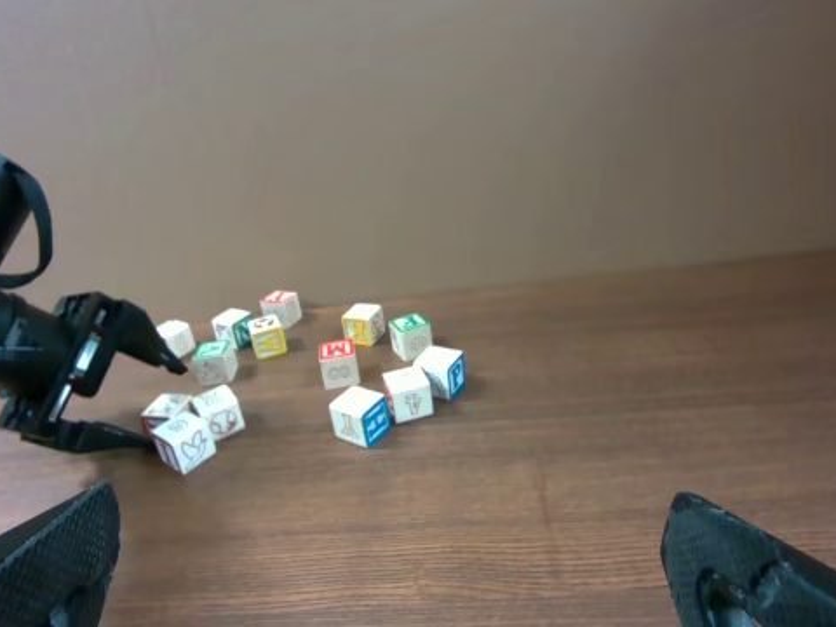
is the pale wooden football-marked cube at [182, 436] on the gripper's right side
No
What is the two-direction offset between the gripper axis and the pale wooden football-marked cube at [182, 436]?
Left by 15.2 centimeters, down by 17.8 centimeters
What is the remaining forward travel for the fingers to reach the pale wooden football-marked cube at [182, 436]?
25.7 centimeters
